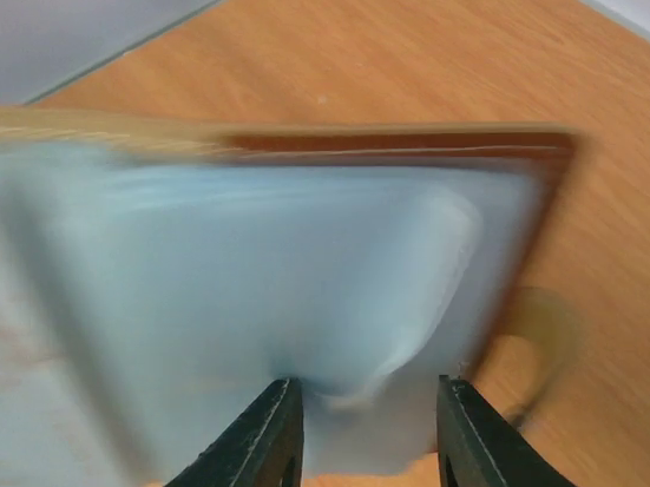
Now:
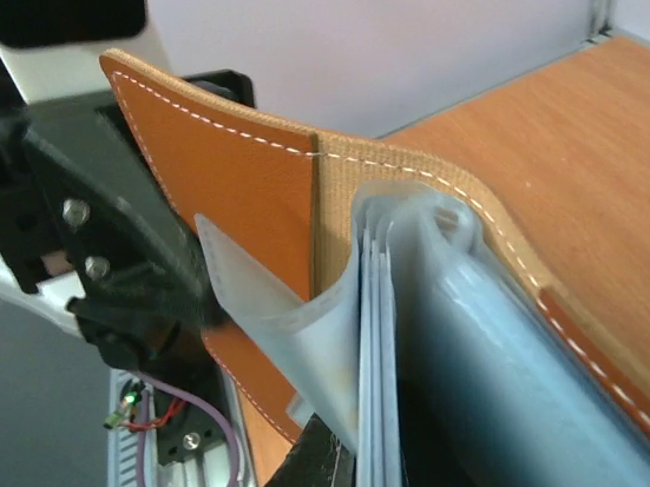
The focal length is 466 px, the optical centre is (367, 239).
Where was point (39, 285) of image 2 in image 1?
out of view
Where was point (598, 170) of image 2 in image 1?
[397, 75]
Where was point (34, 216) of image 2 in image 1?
out of view
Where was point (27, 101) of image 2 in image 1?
out of view
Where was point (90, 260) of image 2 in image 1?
out of view
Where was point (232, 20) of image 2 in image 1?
out of view
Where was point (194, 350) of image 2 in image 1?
out of view
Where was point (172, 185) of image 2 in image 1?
out of view
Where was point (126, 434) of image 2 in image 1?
out of view
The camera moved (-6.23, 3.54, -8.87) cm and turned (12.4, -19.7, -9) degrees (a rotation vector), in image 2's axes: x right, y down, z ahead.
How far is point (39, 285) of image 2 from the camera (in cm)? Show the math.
In image 1: out of view, so can't triangulate
Depth ≈ 16.5 cm
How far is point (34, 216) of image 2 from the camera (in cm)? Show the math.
In image 1: out of view, so can't triangulate
Depth ≈ 15.3 cm
